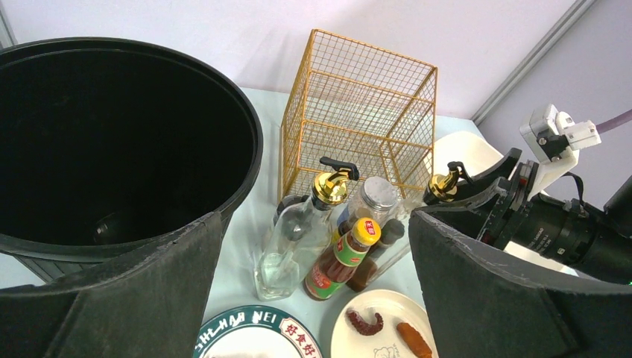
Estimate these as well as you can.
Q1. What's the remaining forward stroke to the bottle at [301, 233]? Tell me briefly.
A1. I'd say 102 millimetres.

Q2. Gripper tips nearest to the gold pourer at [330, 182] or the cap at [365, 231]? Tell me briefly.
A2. The closer one is the gold pourer.

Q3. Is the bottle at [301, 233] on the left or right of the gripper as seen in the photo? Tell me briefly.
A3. Left, as far as I can tell.

